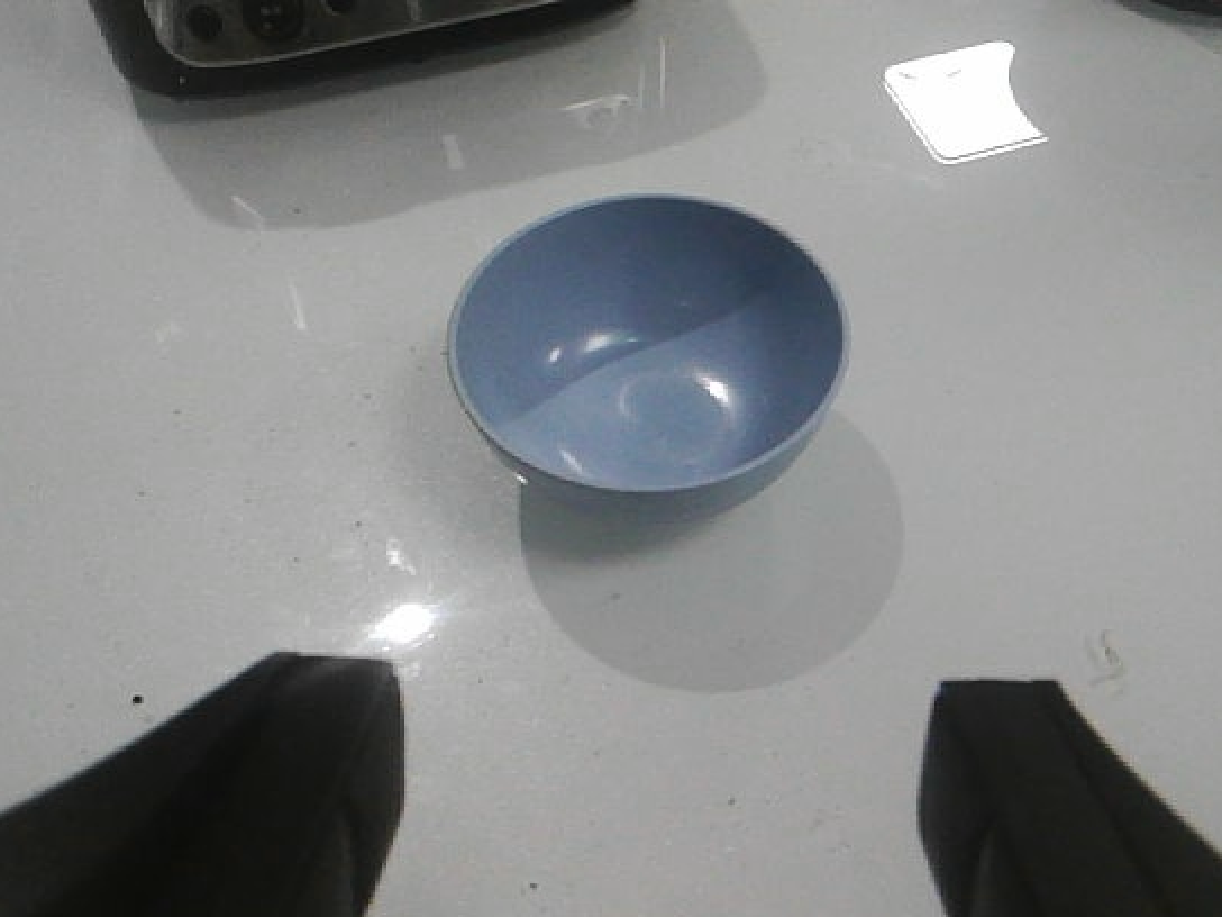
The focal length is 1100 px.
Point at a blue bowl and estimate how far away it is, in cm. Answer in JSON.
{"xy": [645, 347], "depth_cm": 43.2}
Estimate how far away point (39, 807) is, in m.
0.080
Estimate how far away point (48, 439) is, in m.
0.419
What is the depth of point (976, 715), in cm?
9.9
